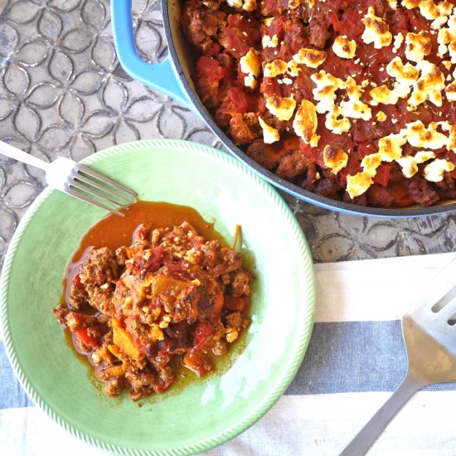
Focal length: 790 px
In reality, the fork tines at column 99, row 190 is 23 mm wide.
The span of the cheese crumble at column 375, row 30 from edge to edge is 21 mm.
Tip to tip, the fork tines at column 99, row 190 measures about 50 mm.
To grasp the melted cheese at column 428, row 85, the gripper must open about 20 mm.
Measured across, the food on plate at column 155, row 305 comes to 138 mm.
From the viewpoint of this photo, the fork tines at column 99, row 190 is 606 mm away.
